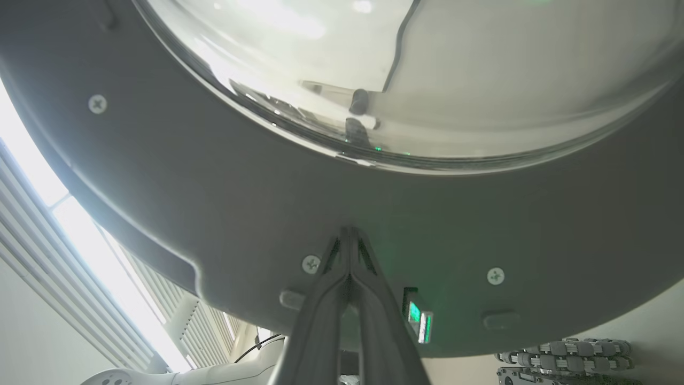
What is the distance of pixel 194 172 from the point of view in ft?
0.39

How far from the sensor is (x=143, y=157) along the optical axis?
0.12 metres

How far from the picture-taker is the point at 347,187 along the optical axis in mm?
119

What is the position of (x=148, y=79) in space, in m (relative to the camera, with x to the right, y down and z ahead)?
(-0.083, -0.048, 0.114)

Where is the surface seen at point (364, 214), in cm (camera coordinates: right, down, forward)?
(1.1, 1.1, 11.9)

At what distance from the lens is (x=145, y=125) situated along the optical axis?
115 millimetres

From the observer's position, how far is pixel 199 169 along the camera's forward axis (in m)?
0.12

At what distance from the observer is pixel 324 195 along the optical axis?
0.390 feet

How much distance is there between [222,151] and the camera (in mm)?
118

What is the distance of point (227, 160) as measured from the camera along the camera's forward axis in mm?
117

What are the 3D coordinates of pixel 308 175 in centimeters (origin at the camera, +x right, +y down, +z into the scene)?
(-1.4, -0.6, 11.8)

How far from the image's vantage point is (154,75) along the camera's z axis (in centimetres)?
11.4
